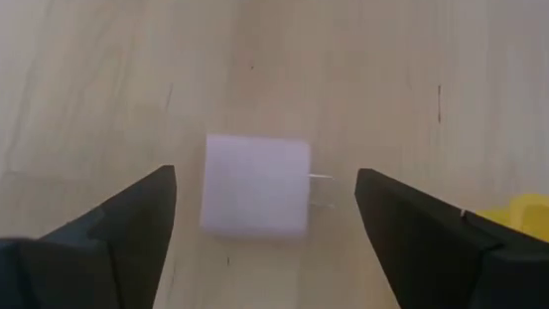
Looking at this photo, what's the depth of the small white block at pixel [255, 194]? In cm, please.
Answer: 13.1
In the real world, how wide is the small white block at pixel [255, 194]? In cm, please.
Answer: 4.3
